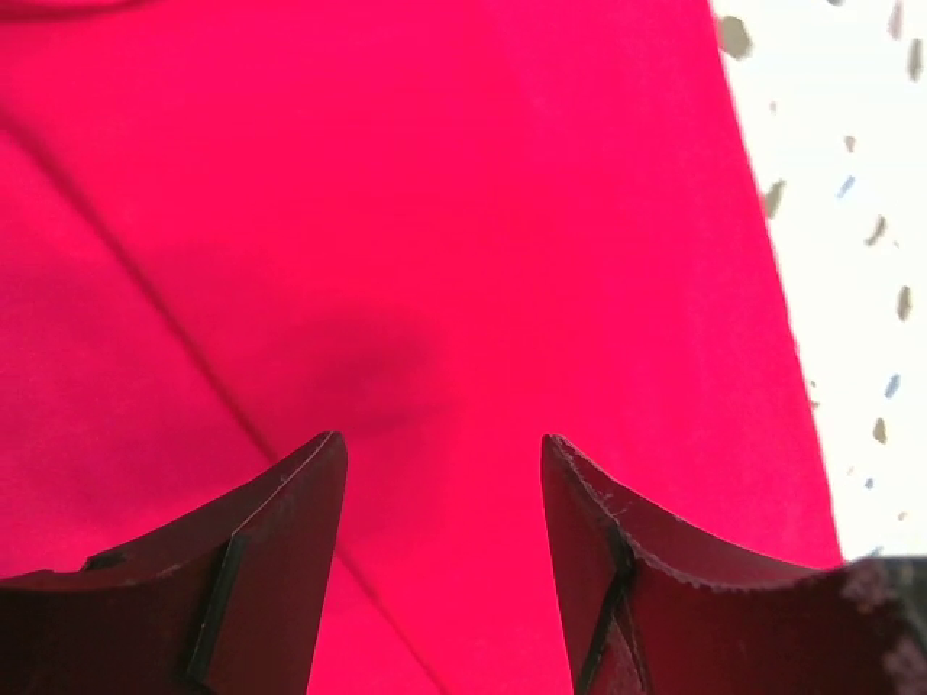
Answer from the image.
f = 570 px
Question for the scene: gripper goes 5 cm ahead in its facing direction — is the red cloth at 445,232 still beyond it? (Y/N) Y
